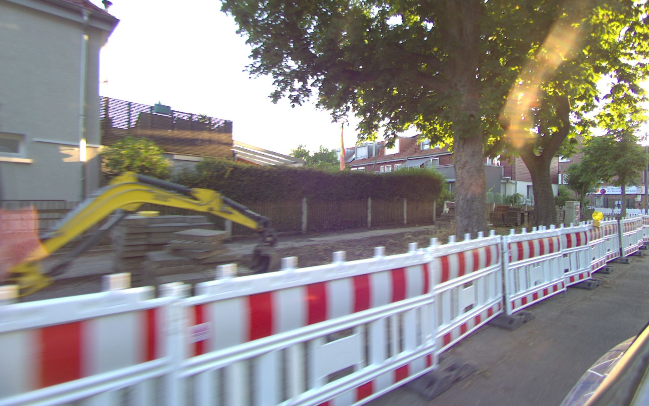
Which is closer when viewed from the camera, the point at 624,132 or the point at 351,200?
the point at 351,200

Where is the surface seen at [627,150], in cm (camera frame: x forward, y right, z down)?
(2107, 1849, -308)

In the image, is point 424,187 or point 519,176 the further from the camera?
point 519,176

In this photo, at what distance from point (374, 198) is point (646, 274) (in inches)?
320

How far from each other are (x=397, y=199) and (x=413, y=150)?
2378 cm

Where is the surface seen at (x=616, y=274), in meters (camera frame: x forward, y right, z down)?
(7.33, 6.17, 1.46)

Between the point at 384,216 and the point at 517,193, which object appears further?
the point at 517,193

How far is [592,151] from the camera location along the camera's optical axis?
22.4m

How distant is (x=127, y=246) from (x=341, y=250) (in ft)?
14.6

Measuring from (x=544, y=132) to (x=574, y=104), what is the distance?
175 cm

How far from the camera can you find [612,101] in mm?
12264

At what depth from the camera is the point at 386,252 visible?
7479 mm

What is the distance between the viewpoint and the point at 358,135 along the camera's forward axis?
51.2ft

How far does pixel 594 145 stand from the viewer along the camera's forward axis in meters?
22.0

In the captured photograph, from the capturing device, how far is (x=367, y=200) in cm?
1344

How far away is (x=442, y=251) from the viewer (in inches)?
301

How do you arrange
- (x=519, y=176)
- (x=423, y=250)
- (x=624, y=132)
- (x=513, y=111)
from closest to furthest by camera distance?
(x=423, y=250) → (x=513, y=111) → (x=624, y=132) → (x=519, y=176)

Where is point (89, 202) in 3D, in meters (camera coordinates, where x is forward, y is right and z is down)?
(3.71, -2.53, 0.00)

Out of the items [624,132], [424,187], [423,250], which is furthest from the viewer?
[624,132]

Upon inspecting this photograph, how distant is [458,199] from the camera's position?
8.81 meters

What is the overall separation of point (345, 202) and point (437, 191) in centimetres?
600

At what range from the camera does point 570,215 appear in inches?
583

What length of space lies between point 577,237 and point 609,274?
6.64 feet
